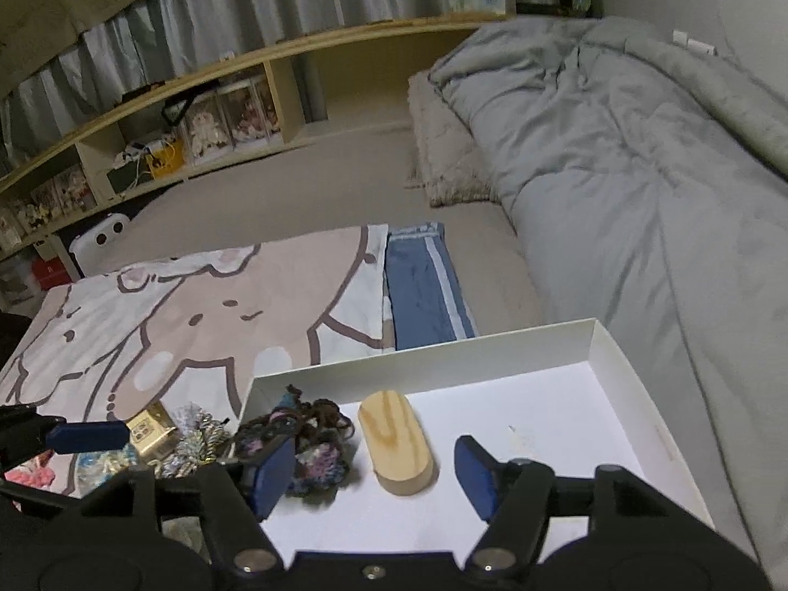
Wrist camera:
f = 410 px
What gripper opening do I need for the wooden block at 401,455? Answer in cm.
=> Around 4 centimeters
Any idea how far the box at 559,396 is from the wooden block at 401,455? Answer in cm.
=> Around 15 centimeters
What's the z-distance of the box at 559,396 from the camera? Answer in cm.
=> Around 33 centimeters
